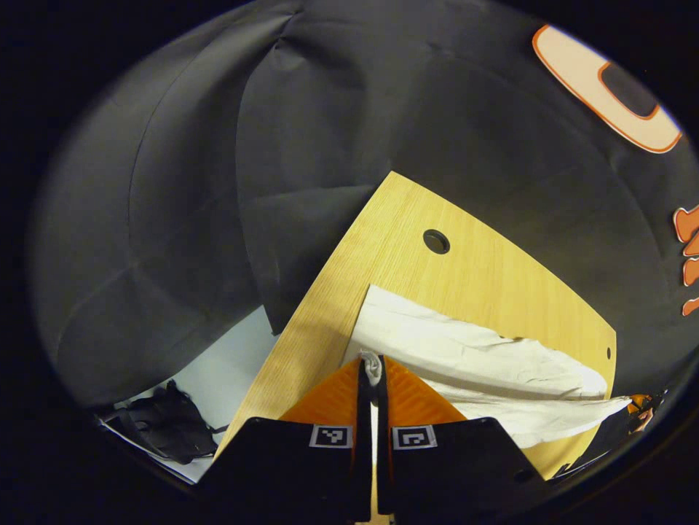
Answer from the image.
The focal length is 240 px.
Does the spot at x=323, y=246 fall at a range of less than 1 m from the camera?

yes

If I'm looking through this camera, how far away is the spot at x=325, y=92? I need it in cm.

The spot at x=325, y=92 sits about 27.7 cm away.

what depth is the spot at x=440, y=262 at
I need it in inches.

The camera is 15.6 in from the spot at x=440, y=262.

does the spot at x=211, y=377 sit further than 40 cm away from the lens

yes

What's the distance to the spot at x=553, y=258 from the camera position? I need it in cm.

Close to 45.8 cm.

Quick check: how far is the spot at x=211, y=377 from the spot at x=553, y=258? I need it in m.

Best guess: 1.341 m.

